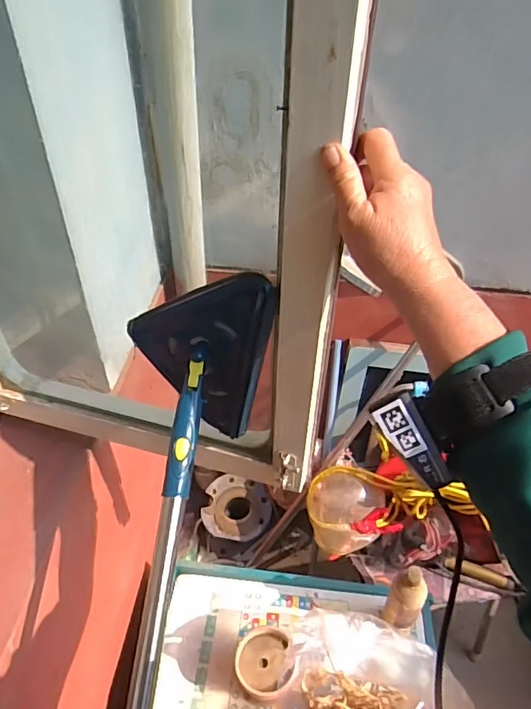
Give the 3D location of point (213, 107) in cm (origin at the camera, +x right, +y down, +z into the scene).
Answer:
(-10.1, -48.1, 95.2)

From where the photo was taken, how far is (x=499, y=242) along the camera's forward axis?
1128 mm

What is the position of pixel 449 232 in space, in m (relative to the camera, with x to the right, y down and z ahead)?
(0.417, -0.276, 1.108)

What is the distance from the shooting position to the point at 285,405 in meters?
0.56

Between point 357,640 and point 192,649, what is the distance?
13.59 inches

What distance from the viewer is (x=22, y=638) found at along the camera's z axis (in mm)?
595

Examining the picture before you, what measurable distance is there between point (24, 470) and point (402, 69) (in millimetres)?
940

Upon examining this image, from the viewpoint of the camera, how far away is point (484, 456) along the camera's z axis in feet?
0.99

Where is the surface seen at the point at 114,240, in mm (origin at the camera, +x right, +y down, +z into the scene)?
(-254, -191, 825)

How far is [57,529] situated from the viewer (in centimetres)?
67.8

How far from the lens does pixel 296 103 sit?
1.128 feet

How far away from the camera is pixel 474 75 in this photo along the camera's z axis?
90.4cm

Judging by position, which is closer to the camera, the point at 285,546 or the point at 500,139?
the point at 500,139

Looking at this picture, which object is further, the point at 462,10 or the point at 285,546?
the point at 285,546

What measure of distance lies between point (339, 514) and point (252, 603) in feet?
1.04

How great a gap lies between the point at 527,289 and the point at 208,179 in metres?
0.81

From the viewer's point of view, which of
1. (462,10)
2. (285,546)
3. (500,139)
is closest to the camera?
(462,10)

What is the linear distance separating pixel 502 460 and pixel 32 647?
61.9 centimetres

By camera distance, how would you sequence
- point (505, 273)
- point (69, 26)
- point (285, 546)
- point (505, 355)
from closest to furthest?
point (505, 355) < point (69, 26) < point (505, 273) < point (285, 546)

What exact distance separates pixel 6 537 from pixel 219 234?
73.2 centimetres

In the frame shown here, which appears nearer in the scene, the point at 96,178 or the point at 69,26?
the point at 69,26

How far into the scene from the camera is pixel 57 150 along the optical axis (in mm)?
590

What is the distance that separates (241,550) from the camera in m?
1.60
